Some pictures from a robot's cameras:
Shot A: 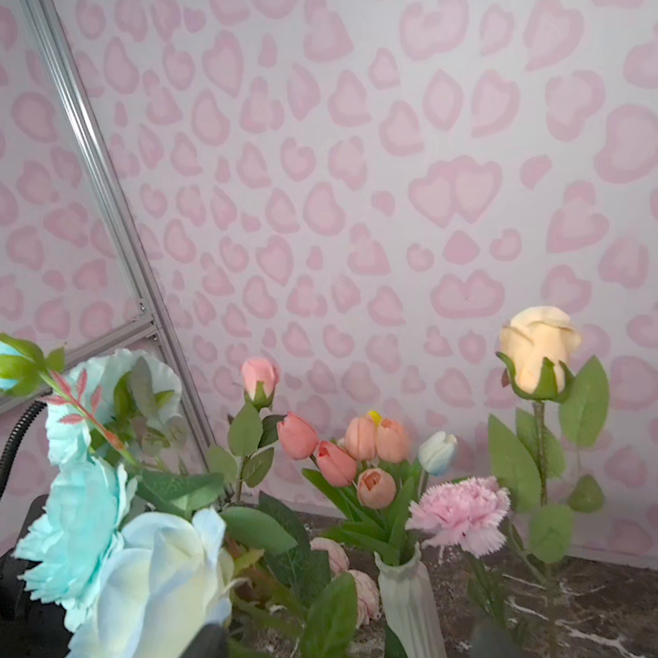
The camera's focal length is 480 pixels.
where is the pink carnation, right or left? right
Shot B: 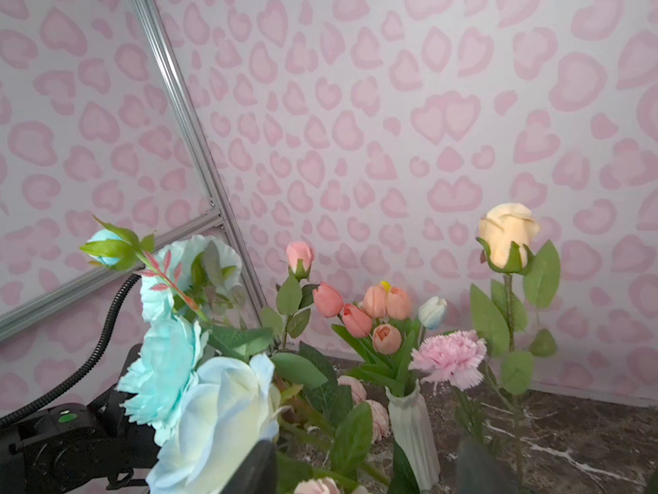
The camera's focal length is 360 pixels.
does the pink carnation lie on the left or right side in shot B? right
